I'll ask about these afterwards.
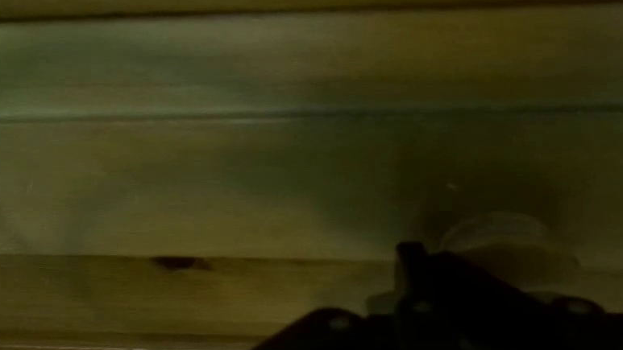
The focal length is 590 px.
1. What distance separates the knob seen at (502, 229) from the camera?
The depth at the knob seen at (502, 229) is 156 mm.
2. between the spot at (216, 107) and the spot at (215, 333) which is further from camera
From the camera's viewpoint, the farther of the spot at (216, 107) and the spot at (215, 333) is the spot at (215, 333).
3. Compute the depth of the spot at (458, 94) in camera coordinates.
Relative to the camera, the spot at (458, 94) sits at a depth of 137 mm.
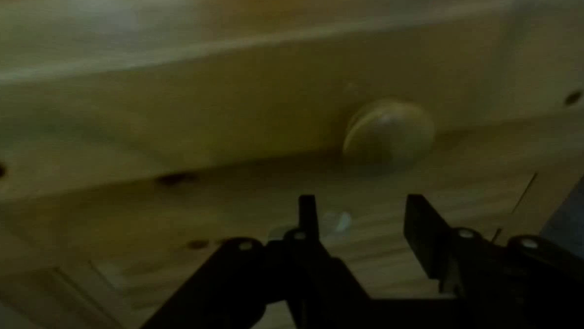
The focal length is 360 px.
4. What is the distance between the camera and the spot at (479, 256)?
The range from the camera to the spot at (479, 256) is 108 mm.
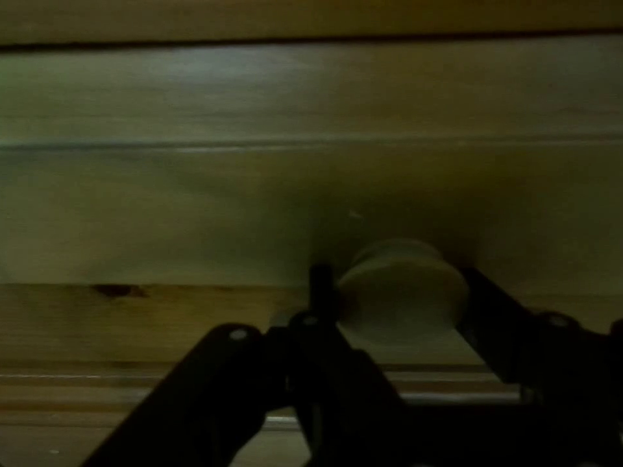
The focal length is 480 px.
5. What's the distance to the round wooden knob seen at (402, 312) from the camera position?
The round wooden knob seen at (402, 312) appears at a camera distance of 146 mm.
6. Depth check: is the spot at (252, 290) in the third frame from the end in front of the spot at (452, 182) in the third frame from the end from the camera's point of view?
no
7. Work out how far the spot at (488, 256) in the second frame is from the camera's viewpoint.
The spot at (488, 256) in the second frame appears at a camera distance of 110 mm.
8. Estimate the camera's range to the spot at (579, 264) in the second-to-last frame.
The camera sees the spot at (579, 264) in the second-to-last frame at a depth of 106 mm.
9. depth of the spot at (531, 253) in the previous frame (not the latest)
The spot at (531, 253) in the previous frame (not the latest) lies at roughly 112 mm from the camera.
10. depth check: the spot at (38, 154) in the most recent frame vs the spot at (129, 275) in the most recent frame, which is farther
Comparing how far the spot at (38, 154) in the most recent frame and the spot at (129, 275) in the most recent frame are from the camera, the farther is the spot at (129, 275) in the most recent frame.
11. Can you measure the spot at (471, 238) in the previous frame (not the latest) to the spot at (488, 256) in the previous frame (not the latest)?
Between the spot at (471, 238) in the previous frame (not the latest) and the spot at (488, 256) in the previous frame (not the latest), the distance is 13 mm.
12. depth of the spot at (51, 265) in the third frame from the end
The spot at (51, 265) in the third frame from the end is at a depth of 205 mm.
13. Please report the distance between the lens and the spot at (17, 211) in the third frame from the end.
The camera's distance to the spot at (17, 211) in the third frame from the end comes out to 183 mm.
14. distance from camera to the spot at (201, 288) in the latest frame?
Seen from the camera, the spot at (201, 288) in the latest frame lies at a depth of 169 mm.
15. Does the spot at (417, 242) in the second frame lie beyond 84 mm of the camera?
yes
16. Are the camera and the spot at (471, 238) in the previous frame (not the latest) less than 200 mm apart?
yes
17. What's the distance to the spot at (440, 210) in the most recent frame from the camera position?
The distance from the camera to the spot at (440, 210) in the most recent frame is 139 mm.
